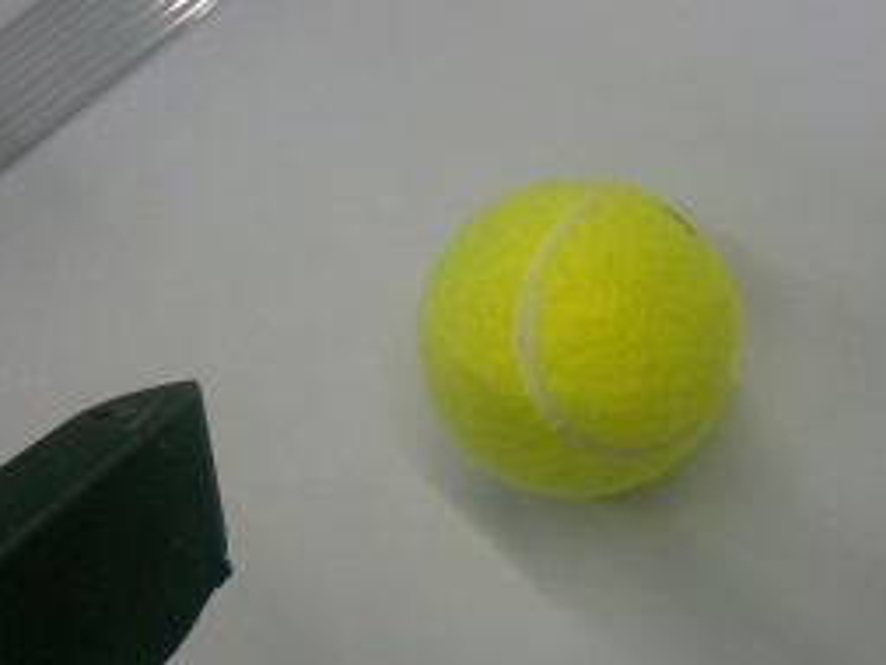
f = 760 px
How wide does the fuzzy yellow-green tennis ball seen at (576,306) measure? Around 60 mm, I'd say.
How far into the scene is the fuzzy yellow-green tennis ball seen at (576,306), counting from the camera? Roughly 131 mm.
